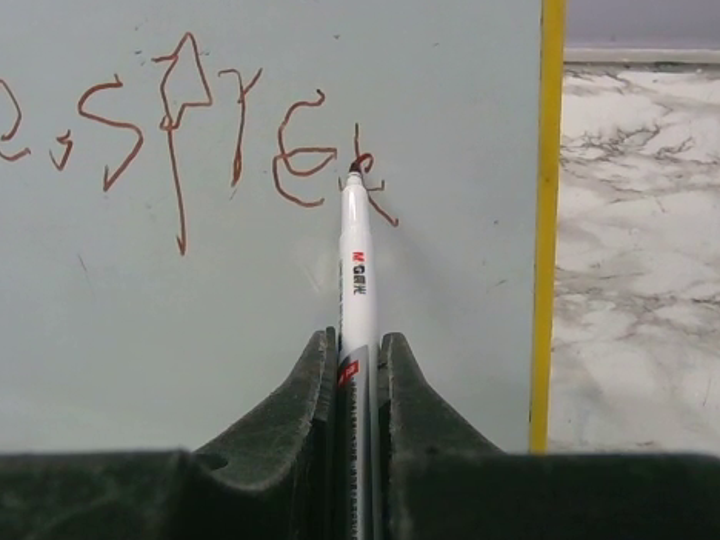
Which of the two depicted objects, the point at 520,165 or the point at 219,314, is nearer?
the point at 520,165

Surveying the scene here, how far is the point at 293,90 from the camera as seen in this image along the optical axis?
0.622 feet

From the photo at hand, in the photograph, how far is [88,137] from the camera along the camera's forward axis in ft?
0.74

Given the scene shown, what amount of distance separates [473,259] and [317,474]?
12.0 centimetres

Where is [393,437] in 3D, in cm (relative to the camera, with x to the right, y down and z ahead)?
(0.5, 2.4, 8.5)

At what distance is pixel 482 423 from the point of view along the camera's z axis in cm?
22.2

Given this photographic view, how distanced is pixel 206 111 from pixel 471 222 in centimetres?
9.5

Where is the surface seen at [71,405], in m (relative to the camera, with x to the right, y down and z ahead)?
(-0.140, 0.066, 0.300)

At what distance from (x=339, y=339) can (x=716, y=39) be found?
51.8cm

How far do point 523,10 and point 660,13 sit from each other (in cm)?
42.9

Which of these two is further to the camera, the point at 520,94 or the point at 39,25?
the point at 39,25

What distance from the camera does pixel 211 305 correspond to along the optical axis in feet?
0.79

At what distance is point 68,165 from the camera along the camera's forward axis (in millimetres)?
234

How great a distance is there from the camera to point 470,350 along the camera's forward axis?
0.683ft

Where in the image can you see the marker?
[356, 297]

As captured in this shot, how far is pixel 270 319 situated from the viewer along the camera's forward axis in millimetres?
234

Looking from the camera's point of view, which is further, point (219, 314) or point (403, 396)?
point (219, 314)

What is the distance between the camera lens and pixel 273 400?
0.334ft
